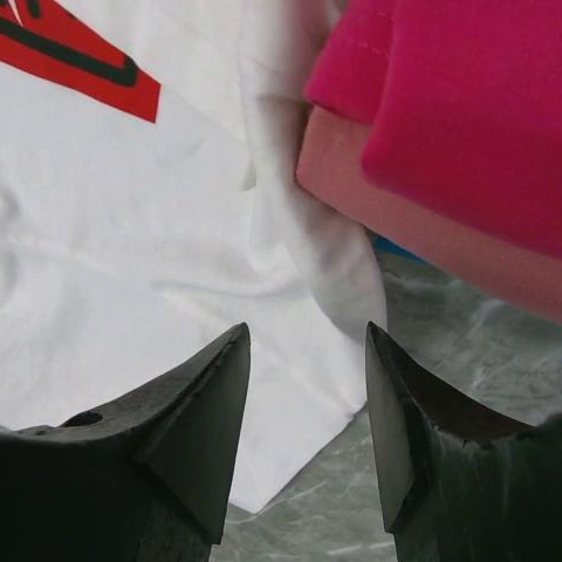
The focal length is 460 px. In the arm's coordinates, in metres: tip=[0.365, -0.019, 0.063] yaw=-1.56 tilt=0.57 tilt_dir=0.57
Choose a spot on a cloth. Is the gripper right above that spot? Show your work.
Cloth: pixel (121, 213)
Spot straight below the gripper: (318, 318)
Error right in the image ≈ -0.114 m
Error up in the image ≈ 0.018 m
Image right, in the arm's axes = (cos(yaw), sin(yaw)) = (cos(-1.56), sin(-1.56)) = (0.011, -1.000)
Image up, in the arm's axes = (-sin(yaw), cos(yaw)) = (1.000, 0.011)
Move = error right · image right + error up · image up = -0.114 · (0.011, -1.000) + 0.018 · (1.000, 0.011) = (0.017, 0.114) m
New position = tip + move = (0.365, -0.019) + (0.017, 0.114) = (0.382, 0.095) m
Distance to move = √(0.017² + 0.114²) = 0.115 m
Lined up (within 0.02 m)? 0.115 ≥ 0.02, so no
